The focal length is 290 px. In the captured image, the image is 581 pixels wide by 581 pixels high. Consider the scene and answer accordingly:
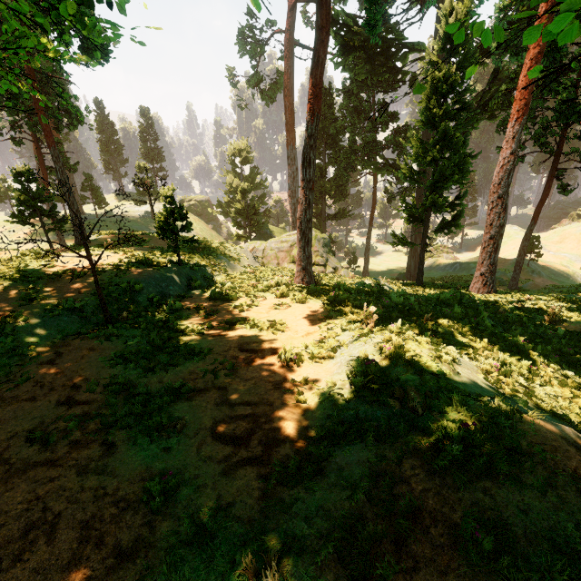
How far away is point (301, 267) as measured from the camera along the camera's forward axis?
47.9ft

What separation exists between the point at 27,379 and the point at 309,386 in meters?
6.14

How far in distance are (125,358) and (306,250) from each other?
9.41m

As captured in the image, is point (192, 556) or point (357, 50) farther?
point (357, 50)

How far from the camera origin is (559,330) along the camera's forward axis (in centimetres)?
1043

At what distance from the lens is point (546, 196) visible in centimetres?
2333

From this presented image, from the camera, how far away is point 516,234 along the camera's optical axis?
53969mm

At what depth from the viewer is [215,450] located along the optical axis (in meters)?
4.59

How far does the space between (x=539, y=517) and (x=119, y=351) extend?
8.14 metres

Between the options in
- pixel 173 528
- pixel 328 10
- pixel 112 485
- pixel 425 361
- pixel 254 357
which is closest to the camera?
pixel 173 528

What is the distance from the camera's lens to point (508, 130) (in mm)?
14734

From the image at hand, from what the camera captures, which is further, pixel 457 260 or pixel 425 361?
pixel 457 260

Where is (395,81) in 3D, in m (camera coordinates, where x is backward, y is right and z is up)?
(-30.44, 10.99, 21.92)

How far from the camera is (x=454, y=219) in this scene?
19500 mm

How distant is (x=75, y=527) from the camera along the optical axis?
3439mm

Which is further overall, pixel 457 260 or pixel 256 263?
pixel 457 260

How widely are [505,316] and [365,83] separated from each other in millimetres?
31140

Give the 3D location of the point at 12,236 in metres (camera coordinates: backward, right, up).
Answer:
(-35.22, -33.73, 6.55)

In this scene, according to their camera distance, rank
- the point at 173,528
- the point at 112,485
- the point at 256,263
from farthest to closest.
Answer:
1. the point at 256,263
2. the point at 112,485
3. the point at 173,528

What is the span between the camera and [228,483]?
13.3ft

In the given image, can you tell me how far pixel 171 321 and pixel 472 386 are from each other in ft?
26.6

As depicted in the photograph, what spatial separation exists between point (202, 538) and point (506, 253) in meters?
61.2

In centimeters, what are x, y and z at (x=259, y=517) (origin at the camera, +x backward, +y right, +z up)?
(-359, -39, -281)
